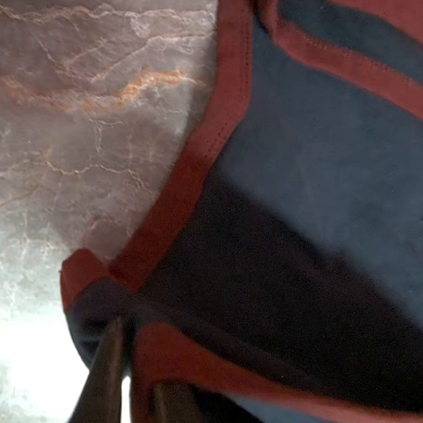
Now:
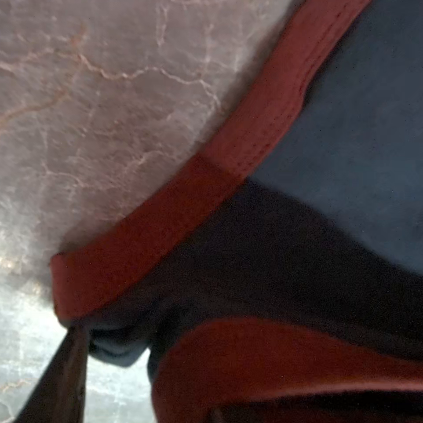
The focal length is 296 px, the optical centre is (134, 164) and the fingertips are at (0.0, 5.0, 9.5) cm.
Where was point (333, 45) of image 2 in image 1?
[218, 152]
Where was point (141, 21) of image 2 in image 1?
[85, 137]
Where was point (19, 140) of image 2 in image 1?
[7, 220]
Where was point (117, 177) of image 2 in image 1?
[76, 240]
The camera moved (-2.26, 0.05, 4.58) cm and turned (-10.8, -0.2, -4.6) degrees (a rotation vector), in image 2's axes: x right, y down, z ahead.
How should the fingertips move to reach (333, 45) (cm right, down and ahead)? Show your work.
In image 1: (218, 152)
Lens distortion: small
Corrected for the turn = (218, 152) rotated by (10.8, 0.2, 4.6) degrees = (224, 102)
Shift in x = 224 - 333 = -109 px
Pixels from centre = 224 - 134 = 90 px
Depth = (focal length * move right - pixels from centre * move ahead) / shift = (296 * (-2.26) - 90 * 4.58) / (-109) = (-668.96 - 412.2) / (-109) = -1081.16 / (-109) = 9.9 cm
Right of the camera ≈ 6.7 cm
Down from the camera ≈ -3.7 cm
Offset = (right, down, depth) - fingertips = (6.7, -3.7, 9.9) - (0.0, 5.0, 9.5) = (6.7, -8.7, 0.4) cm
Would the fingertips close on that exact spot? no
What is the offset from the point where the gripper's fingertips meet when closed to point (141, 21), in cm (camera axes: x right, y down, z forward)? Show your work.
In image 1: (85, 137)
Lens distortion: small, but non-square pixels can throw off triangulation
Depth ≈ 8.7 cm
Right of the camera ≈ 0.2 cm
Down from the camera ≈ -3.9 cm
Offset = (right, down, depth) - fingertips = (0.2, -3.9, 8.7) - (0.0, 5.0, 9.5) = (0.2, -8.9, -0.8) cm
Would the fingertips close on that exact spot? no
